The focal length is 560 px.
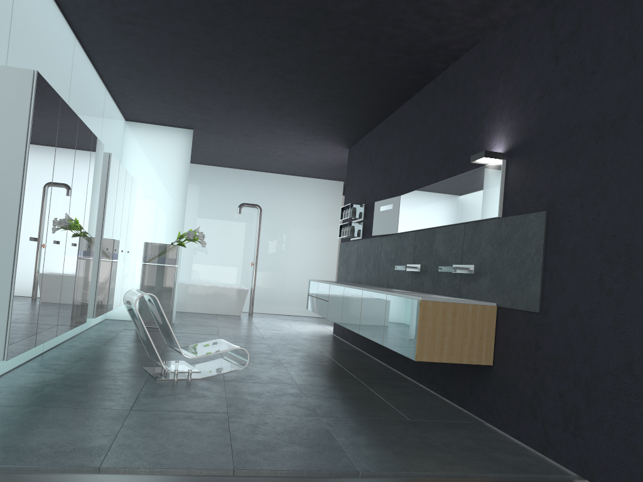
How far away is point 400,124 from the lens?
824cm

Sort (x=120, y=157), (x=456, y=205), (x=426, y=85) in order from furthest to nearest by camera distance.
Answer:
(x=120, y=157) > (x=426, y=85) > (x=456, y=205)

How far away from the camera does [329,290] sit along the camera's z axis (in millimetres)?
8503

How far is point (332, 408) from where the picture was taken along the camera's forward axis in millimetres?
5047

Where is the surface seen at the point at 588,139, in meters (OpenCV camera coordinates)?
(1.91, -0.82, 3.99)

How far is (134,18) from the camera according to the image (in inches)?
237

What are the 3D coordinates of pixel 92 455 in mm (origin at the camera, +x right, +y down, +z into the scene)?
(-1386, 1225, 3372)

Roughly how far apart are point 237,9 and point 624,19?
3541mm

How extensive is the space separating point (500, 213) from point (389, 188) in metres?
3.52

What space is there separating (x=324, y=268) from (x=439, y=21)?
1013cm

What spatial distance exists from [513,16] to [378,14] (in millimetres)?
1273

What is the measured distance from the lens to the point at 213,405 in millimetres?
4812

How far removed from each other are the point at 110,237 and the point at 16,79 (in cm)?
397

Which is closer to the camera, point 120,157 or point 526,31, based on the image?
point 526,31

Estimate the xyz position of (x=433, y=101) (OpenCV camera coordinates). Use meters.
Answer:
(1.41, -1.91, 7.01)

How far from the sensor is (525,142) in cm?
481

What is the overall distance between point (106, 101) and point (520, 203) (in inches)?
265

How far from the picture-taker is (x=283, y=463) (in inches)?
138

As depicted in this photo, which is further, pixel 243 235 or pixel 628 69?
pixel 243 235

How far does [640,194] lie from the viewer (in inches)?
136

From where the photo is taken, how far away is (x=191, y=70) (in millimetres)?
7509

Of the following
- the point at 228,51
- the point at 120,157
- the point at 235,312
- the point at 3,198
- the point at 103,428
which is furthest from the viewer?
the point at 235,312
